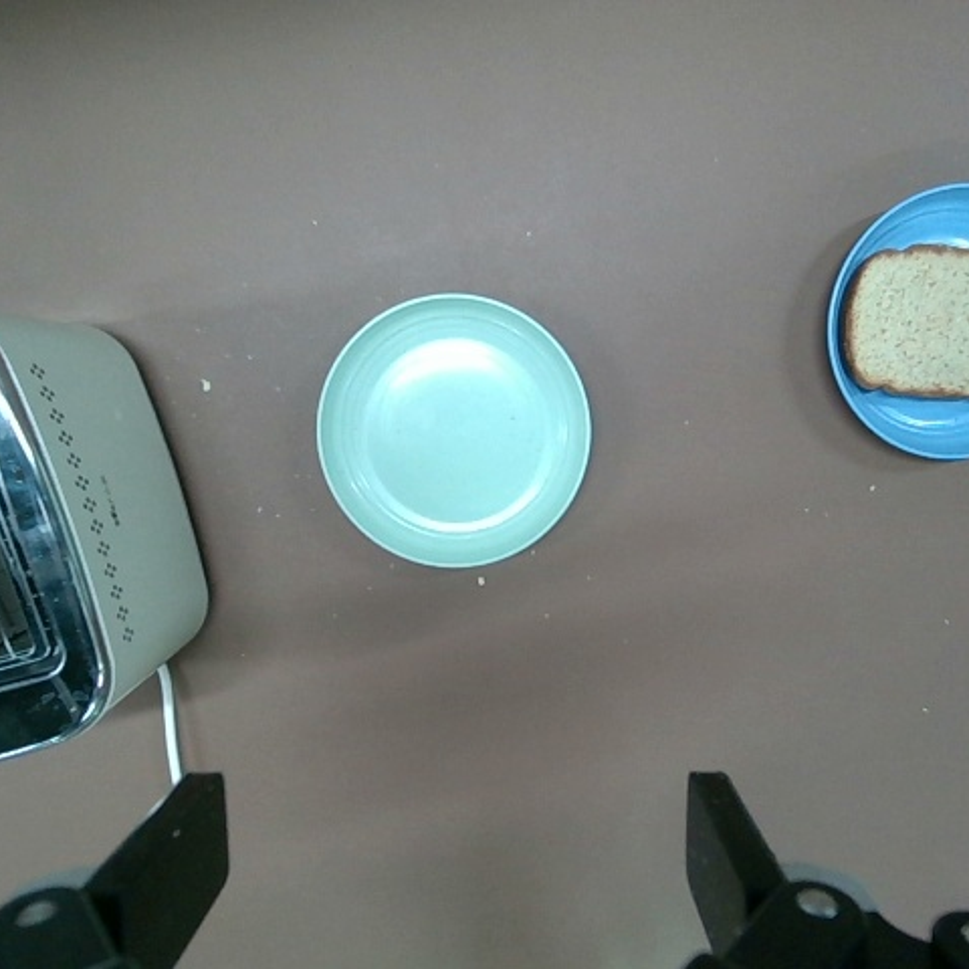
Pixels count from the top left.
How far forward until the jaws are level with the toaster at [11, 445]? I need it in centimeters. Tell me briefly.
Around 24.8 centimeters to go.
Estimate the sideways and vertical offset of the mint green plate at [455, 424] from the gripper's line of sight. I need it in centimeters. Answer in a sentence.
Shift it 3.1 centimeters left and 7.6 centimeters up.
What's the left-right separation from the fingertips to the toaster? I need it in centimeters. Tell me briefly.
Roughly 25.1 centimeters left for the toaster.
I need the approach-axis distance from the fingertips to the mint green plate. I need it in centimeters. Answer in a sentence.
The mint green plate is 42.7 centimeters ahead.
Camera frame question: should the TCP go up or down to point at the toaster? Answer in a sentence.
Move the hand up.
